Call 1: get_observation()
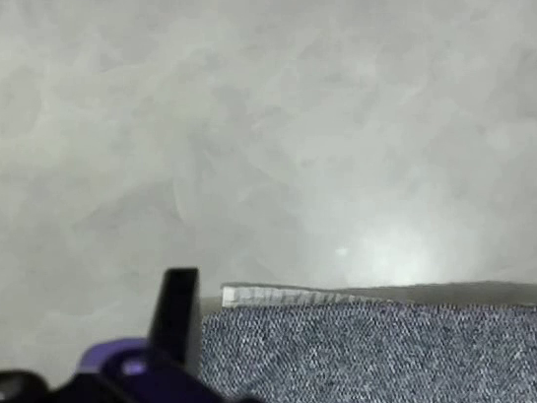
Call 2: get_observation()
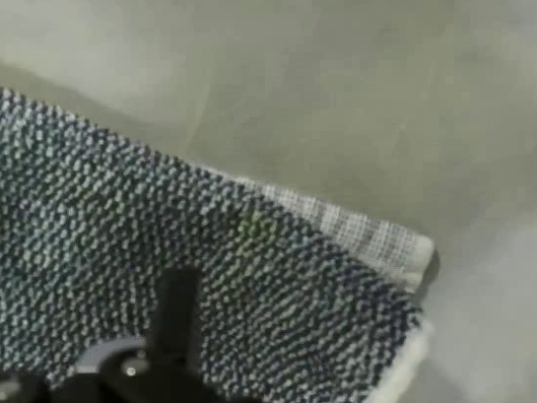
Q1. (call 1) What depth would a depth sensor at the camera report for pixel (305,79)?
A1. Approximately 507 millimeters.

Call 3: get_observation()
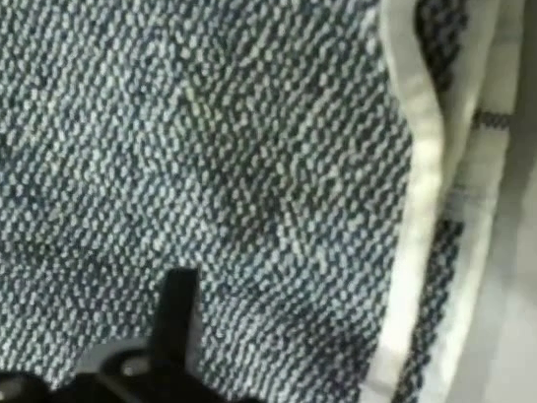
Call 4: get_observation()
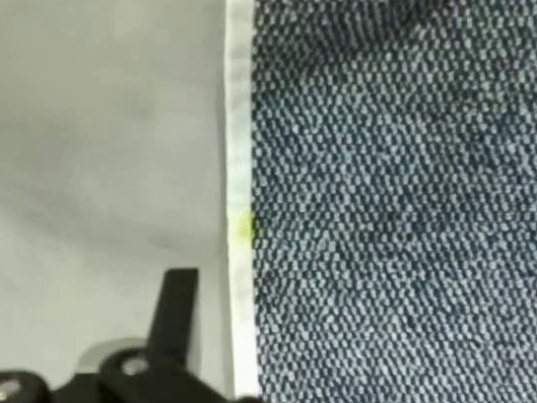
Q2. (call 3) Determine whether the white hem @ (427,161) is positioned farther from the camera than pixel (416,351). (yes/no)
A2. No.

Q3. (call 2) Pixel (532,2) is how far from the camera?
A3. Approximately 234 millimeters.

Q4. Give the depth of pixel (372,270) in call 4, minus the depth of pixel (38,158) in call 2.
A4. 48 millimeters.

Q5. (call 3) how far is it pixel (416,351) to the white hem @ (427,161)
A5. Approximately 56 millimeters.

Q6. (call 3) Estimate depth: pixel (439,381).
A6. Approximately 187 millimeters.

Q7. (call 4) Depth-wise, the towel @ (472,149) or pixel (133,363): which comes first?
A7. Pixel (133,363).

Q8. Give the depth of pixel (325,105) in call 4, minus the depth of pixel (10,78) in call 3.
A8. 45 millimeters.

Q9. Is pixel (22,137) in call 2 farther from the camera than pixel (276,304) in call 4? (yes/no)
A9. No.

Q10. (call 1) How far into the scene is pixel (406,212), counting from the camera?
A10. Approximately 535 millimeters.

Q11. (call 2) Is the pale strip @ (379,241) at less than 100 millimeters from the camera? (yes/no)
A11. No.

